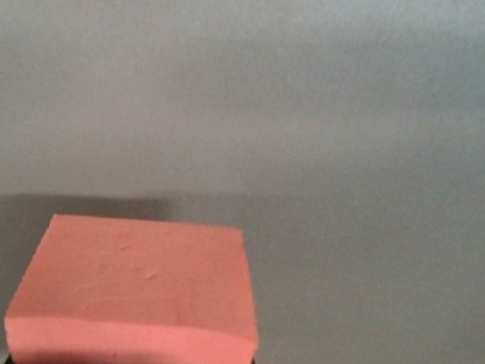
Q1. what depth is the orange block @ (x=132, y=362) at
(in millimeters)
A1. 126

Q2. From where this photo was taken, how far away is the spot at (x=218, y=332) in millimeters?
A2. 127

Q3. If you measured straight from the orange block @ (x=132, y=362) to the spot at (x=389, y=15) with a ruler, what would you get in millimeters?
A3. 168

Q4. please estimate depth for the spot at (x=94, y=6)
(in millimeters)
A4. 196

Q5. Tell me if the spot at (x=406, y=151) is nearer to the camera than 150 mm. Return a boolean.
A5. False

